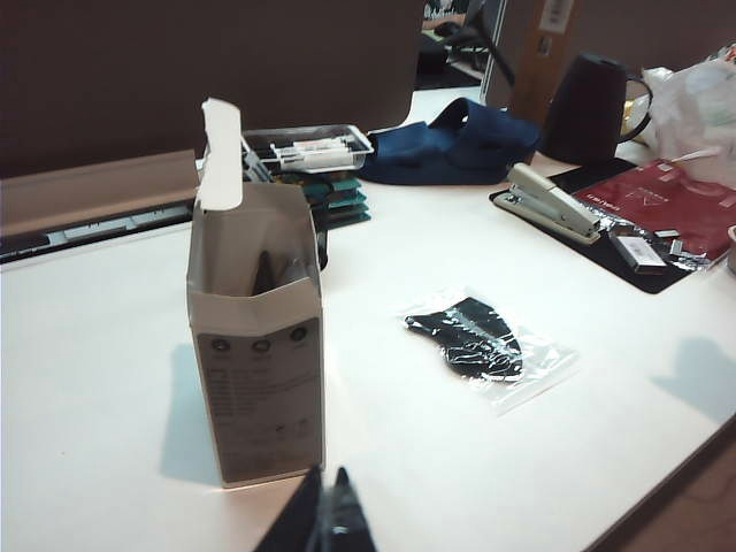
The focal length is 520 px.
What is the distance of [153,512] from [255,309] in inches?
7.74

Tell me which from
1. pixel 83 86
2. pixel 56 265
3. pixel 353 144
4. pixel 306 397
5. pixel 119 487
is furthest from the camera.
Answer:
pixel 353 144

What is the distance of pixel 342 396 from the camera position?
0.480 m

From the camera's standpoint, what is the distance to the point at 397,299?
602mm

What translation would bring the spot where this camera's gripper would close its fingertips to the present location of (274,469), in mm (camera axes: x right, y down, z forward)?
(-69, 107, 298)

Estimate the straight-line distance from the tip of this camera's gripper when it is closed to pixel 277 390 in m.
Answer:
0.251

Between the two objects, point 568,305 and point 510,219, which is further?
point 510,219

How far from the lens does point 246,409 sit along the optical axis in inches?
13.53

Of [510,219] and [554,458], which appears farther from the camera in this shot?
[510,219]

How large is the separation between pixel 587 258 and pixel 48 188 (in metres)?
0.705

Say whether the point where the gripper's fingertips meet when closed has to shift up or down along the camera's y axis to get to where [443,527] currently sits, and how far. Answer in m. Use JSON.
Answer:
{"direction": "down", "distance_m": 0.147}

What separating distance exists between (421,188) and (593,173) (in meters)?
0.339

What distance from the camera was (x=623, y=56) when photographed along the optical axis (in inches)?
47.27

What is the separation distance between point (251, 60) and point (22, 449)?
57.3 cm

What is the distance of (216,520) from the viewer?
377 mm

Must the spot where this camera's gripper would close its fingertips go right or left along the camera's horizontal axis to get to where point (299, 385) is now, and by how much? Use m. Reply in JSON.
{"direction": "left", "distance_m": 0.042}

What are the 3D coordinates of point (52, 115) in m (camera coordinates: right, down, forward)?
(-0.402, -0.200, 0.647)

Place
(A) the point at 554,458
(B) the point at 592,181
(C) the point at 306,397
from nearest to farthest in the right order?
(C) the point at 306,397 < (A) the point at 554,458 < (B) the point at 592,181

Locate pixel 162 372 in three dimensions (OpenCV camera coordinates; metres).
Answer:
(-0.198, 0.087, 0.482)

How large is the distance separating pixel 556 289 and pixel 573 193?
28.2 centimetres

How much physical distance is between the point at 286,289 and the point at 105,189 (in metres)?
0.524

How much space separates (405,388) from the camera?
495 millimetres

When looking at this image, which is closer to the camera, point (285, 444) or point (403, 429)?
point (285, 444)

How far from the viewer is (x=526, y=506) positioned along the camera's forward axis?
0.410 metres

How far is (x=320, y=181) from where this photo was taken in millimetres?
713

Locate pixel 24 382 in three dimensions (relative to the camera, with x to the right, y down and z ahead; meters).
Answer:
(-0.309, 0.092, 0.459)

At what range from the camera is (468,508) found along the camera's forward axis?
0.403 m
